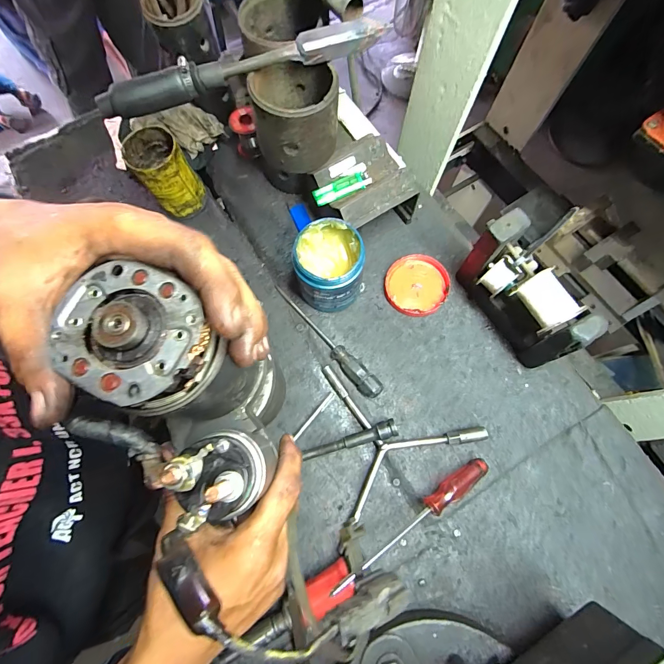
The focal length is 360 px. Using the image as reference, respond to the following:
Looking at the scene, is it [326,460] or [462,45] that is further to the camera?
[462,45]

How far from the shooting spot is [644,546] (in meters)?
0.45

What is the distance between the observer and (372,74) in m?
1.83

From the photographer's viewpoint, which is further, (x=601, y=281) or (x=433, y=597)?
(x=601, y=281)

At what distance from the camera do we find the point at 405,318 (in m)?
0.52

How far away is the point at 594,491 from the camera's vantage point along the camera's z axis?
18.25 inches

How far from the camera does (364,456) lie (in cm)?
47.0

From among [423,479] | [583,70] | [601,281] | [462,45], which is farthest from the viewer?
[583,70]

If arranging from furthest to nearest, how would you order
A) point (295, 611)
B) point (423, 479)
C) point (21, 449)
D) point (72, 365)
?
1. point (423, 479)
2. point (295, 611)
3. point (21, 449)
4. point (72, 365)

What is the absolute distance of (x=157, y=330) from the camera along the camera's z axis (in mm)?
164

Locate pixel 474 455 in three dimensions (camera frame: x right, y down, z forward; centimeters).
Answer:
(18.5, 16.1, 46.5)

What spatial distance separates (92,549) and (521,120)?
43.66 inches

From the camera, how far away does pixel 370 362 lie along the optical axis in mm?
500

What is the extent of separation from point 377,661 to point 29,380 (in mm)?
425

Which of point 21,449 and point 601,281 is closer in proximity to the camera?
point 21,449

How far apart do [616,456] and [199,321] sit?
0.56 metres

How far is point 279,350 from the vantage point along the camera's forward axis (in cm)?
50.8

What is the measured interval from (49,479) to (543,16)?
1034 mm

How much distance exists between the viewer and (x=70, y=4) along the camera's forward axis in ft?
3.47

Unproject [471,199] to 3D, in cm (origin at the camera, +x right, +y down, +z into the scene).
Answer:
(43.4, -41.3, 112.3)

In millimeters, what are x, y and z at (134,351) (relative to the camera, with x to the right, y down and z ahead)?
(-91, 9, 162)

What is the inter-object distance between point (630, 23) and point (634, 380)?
184.3 centimetres

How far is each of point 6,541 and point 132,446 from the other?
14.1cm
